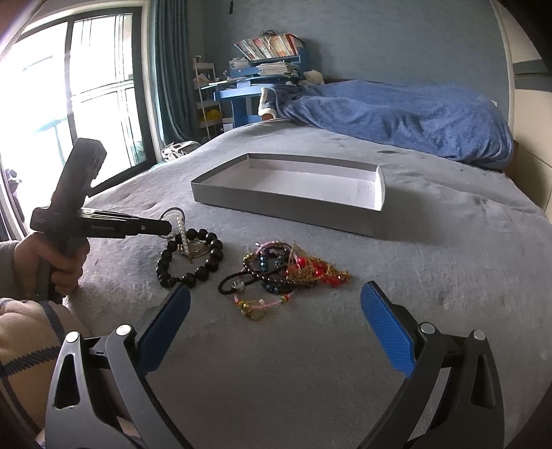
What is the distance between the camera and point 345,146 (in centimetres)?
62.7

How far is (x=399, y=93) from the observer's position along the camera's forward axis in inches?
33.25

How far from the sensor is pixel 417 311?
0.476ft

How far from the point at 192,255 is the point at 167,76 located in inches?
84.59

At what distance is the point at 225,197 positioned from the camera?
0.308 metres

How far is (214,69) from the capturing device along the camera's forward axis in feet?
6.103

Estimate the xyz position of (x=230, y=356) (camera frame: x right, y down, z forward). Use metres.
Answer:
(-0.031, 0.093, 0.131)

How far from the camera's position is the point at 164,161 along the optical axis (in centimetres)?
176.1

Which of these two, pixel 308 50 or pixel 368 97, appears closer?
pixel 368 97

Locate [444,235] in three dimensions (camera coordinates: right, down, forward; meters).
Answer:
(0.243, 0.012, 0.228)

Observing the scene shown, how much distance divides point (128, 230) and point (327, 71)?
1.936m

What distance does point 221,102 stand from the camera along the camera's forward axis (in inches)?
81.94

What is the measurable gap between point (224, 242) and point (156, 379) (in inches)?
6.76

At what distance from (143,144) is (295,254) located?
226.1 centimetres

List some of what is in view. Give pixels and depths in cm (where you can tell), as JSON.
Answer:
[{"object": "black beads", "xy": [193, 259], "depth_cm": 22.5}, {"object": "bangle", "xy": [171, 213]}]

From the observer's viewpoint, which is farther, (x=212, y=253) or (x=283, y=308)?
(x=212, y=253)

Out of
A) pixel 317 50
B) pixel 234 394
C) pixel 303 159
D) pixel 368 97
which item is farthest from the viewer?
pixel 317 50

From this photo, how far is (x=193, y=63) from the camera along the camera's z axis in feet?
5.431
